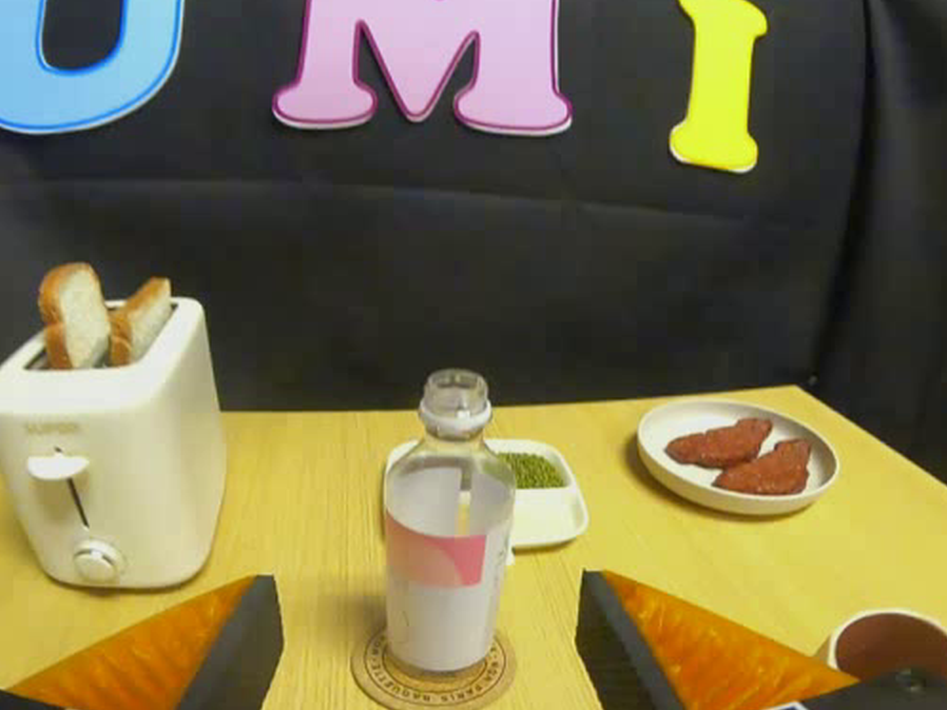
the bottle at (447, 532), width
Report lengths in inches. 2.1 in
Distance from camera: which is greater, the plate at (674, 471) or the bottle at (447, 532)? The plate
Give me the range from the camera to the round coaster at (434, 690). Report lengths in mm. 281 mm
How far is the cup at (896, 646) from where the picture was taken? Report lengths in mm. 200 mm
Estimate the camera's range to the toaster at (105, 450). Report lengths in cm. 29.7 cm
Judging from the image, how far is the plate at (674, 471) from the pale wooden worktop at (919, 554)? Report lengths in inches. 9.4 in
